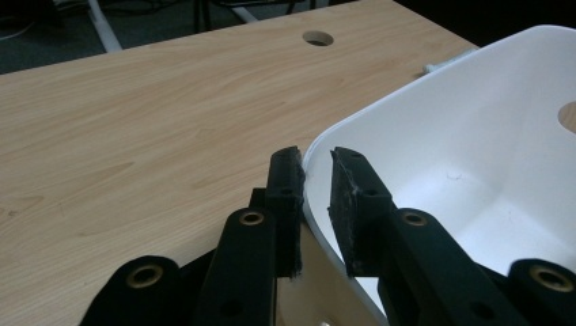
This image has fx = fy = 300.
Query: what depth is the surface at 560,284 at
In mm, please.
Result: 56mm.
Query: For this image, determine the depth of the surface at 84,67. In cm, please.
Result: 35.5cm.
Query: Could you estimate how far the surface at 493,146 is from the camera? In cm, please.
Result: 25.7cm.
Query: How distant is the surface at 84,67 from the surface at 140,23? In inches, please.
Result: 58.9in.
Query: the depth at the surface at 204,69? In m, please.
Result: 0.376m.
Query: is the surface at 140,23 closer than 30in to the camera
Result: No.
